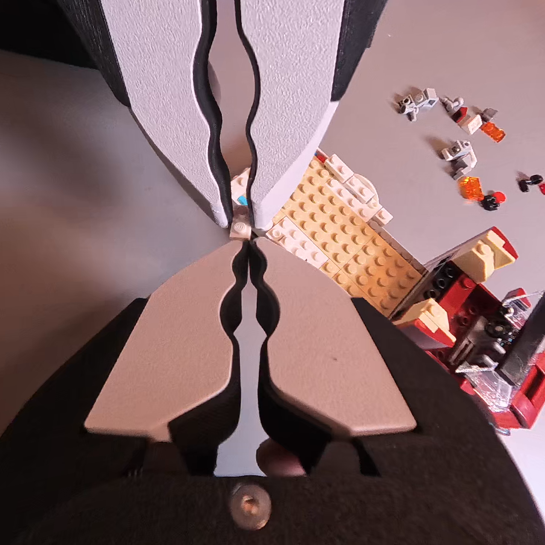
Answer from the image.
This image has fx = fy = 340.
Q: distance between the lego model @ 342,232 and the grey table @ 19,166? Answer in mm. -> 182mm
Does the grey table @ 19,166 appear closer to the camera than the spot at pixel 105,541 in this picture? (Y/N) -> N
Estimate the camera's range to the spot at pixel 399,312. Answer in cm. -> 16.7cm
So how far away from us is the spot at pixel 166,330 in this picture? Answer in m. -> 0.084m
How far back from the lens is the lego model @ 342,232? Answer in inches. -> 7.4in
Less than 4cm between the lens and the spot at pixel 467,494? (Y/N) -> N
